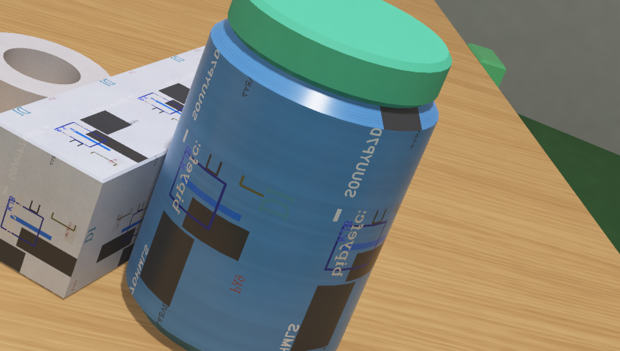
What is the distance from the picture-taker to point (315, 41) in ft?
1.24

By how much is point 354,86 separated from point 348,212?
0.04 meters

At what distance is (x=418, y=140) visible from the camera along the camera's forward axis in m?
0.40

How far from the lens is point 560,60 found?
12.515 feet

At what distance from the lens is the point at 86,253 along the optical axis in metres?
0.42

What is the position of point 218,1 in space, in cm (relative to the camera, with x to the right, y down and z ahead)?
(-5.3, -10.0, 76.9)

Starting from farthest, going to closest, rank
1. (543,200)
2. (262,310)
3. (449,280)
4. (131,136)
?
(543,200)
(449,280)
(131,136)
(262,310)

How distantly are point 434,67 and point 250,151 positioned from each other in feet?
0.20

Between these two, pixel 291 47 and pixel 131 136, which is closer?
pixel 291 47

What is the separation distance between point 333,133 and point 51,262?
103 millimetres

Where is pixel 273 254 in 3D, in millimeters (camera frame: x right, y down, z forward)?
(-11, 24, 399)

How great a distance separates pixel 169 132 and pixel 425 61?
106mm

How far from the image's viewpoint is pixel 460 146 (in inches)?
27.41

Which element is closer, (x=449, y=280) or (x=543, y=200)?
(x=449, y=280)

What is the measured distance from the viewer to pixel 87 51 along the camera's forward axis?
0.62m

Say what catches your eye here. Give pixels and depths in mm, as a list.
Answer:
- jar [286,173]: 389 mm

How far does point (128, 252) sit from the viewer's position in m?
0.46

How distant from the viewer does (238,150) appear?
392mm
